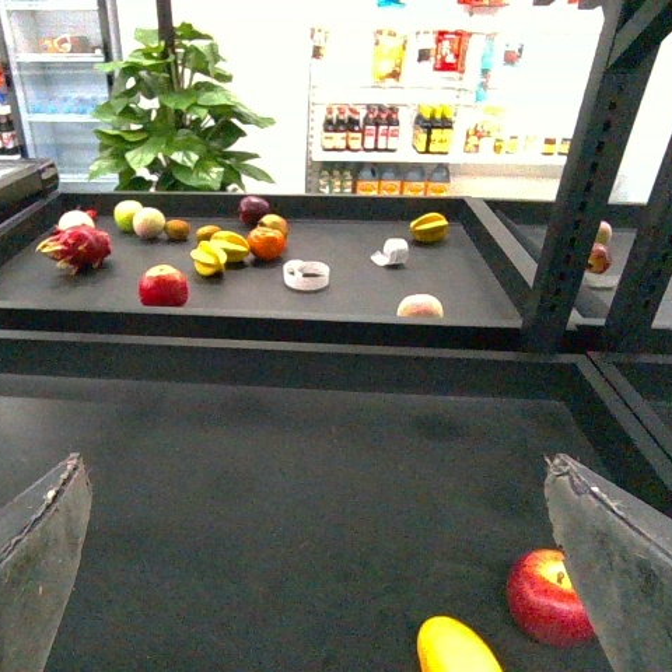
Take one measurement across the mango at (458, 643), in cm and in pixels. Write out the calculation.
Physical span ≈ 5.9 cm
Opposite edges: (416, 643), (486, 643)
Span in pixels = 486 − 416 = 70 px
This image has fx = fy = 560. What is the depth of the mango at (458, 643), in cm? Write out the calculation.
Distance = focal length × physical span ÷ span in pixels = 560 × 5.9 ÷ 70 = 47.2 cm
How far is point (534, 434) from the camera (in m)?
0.757
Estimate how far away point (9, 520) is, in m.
0.080
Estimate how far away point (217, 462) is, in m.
0.721
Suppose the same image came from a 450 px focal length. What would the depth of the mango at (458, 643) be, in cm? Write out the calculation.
Distance = focal length × physical span ÷ span in pixels = 450 × 5.9 ÷ 70 = 37.9 cm
